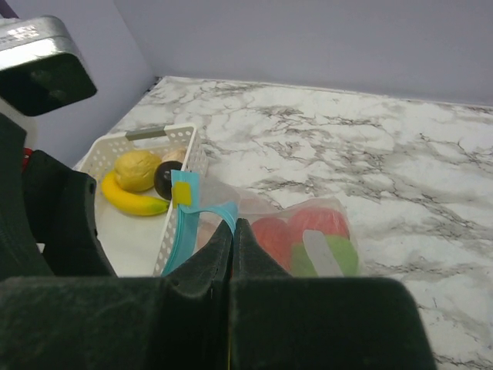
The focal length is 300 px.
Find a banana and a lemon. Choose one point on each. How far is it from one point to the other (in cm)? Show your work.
Banana: pixel (129, 202), depth ≈ 50.5 cm
Lemon: pixel (136, 169), depth ≈ 51.1 cm
Gap across the image ≈ 5.5 cm
Depth gap = 51.1 - 50.5 = 0.6 cm
Straight-line distance = sqrt(gap across the image^2 + depth gap^2) = sqrt(5.5^2 + 0.6^2) = 5.5 cm
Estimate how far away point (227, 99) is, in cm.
67.4
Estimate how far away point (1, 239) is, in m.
0.104
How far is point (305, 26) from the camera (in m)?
0.537
